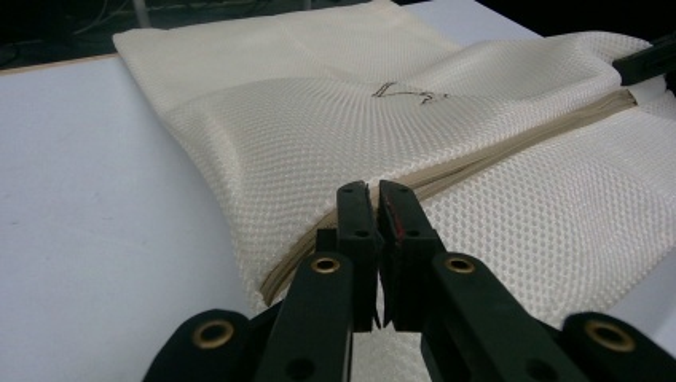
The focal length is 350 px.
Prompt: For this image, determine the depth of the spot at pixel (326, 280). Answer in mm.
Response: Looks like 69 mm.

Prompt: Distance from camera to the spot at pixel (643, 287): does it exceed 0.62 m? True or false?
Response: False.

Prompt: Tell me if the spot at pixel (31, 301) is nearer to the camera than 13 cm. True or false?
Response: False.

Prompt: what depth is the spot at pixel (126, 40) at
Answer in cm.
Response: Depth: 36.5 cm.

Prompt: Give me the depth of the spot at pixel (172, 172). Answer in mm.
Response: It's 264 mm away.

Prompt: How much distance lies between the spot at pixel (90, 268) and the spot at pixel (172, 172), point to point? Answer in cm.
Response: My estimate is 8.6 cm.

